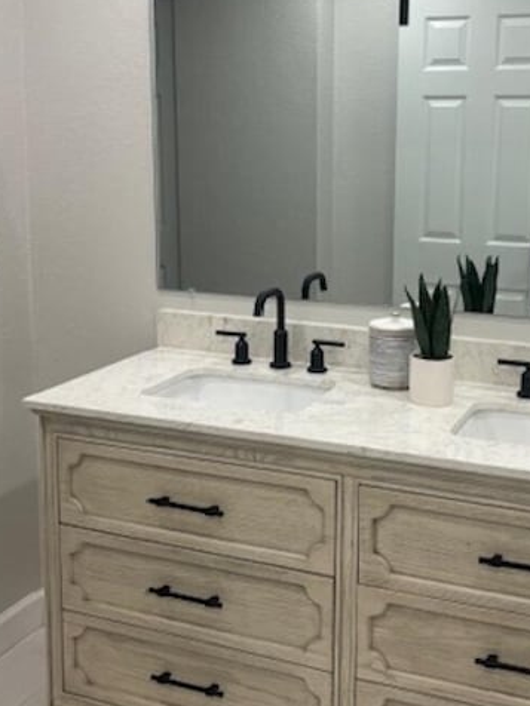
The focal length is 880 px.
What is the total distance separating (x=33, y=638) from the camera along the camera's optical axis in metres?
2.88

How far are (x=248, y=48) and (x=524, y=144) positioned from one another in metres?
0.78

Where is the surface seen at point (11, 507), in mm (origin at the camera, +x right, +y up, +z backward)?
(-753, -455, -2786)

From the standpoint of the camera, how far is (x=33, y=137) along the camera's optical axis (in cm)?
263

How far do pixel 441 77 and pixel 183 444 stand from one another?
1069 millimetres

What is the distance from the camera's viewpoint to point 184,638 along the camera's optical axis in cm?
205

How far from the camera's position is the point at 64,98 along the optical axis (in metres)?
2.56

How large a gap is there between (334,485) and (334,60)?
3.56ft

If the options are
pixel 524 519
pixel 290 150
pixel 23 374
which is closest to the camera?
pixel 524 519

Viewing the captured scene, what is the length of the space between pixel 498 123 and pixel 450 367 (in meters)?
0.60

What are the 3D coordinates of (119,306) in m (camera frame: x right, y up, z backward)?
(-0.42, 0.14, -2.63)

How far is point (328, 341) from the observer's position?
2.34 meters

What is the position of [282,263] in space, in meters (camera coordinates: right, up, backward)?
(0.05, 0.24, -2.38)

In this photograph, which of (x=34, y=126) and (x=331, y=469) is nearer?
(x=331, y=469)

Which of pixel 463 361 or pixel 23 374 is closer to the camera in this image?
pixel 463 361

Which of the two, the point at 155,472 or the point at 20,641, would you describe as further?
the point at 20,641

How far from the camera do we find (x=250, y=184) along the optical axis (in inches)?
93.9

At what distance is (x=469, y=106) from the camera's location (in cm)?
207

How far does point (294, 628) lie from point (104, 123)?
1.47 metres

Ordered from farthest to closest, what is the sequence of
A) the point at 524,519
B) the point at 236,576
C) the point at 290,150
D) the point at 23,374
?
1. the point at 23,374
2. the point at 290,150
3. the point at 236,576
4. the point at 524,519

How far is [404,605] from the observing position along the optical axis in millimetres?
1806

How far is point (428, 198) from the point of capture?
2157 mm

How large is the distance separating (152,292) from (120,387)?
477mm
